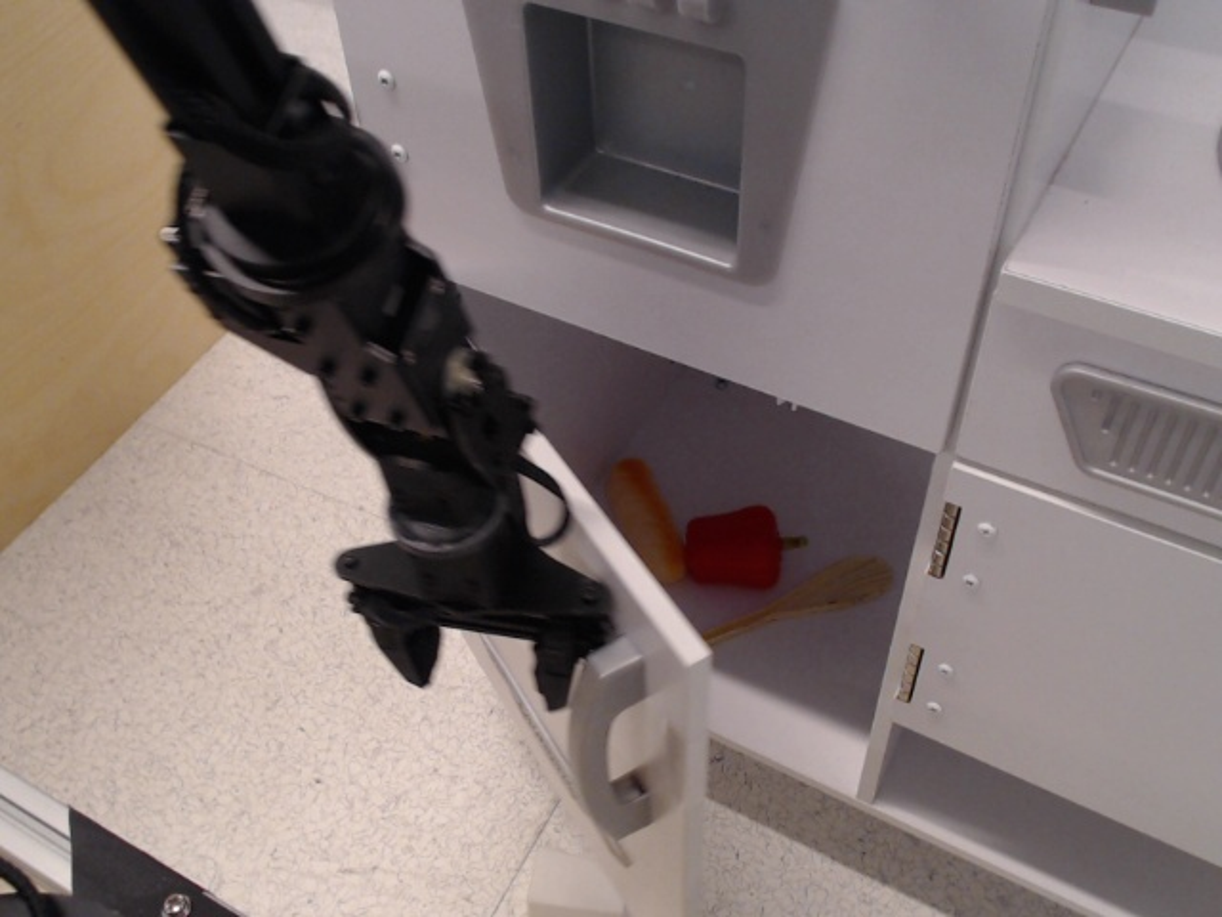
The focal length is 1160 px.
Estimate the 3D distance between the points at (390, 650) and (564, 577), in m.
0.08
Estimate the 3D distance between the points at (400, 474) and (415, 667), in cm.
12.3
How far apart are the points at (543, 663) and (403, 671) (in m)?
0.07
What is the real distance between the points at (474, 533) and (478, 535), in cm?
0.2
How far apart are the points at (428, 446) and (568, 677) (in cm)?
12.0
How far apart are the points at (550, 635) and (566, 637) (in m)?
0.006
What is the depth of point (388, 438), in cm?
36.5
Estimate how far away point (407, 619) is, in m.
0.44
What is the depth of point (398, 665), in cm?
45.9
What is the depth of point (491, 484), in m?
0.37
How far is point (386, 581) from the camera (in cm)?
42.6
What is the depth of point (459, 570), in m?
0.40
